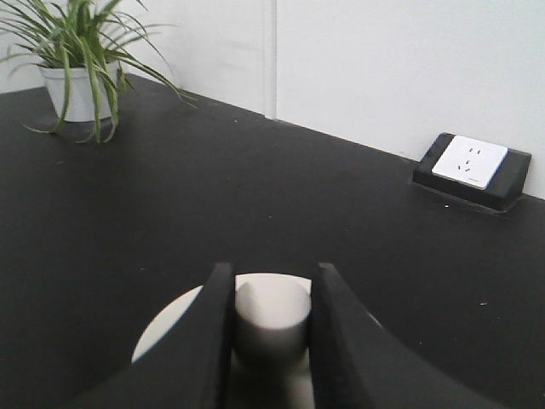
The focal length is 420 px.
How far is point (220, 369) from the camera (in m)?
0.078
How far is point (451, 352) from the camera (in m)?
0.402
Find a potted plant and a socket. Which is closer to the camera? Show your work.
Potted plant: pixel (80, 38), depth ≈ 90.8 cm
Socket: pixel (470, 162), depth ≈ 67.5 cm
Depths: 67.5 < 90.8
Closer to the camera: socket
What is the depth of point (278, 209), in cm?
64.8
